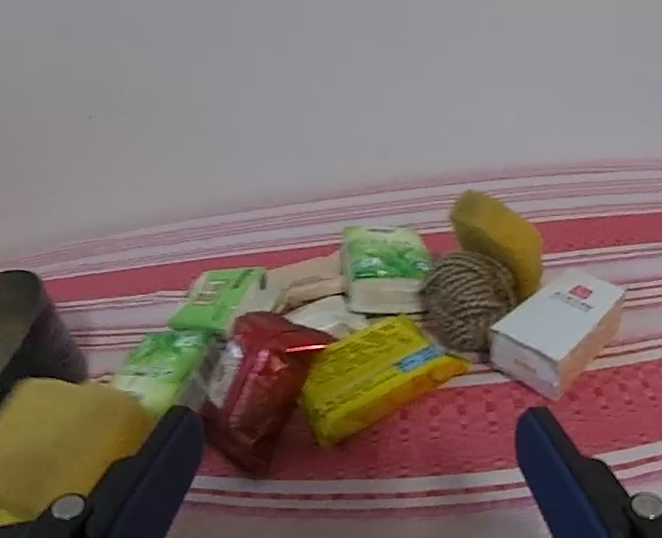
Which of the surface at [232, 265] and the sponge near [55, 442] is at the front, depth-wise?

sponge near [55, 442]

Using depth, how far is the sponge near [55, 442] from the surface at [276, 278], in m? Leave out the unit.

0.219

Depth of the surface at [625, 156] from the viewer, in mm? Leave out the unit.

435

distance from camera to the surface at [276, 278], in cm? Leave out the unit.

33.6

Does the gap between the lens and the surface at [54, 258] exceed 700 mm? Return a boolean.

False

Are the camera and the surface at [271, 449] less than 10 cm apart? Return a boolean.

False

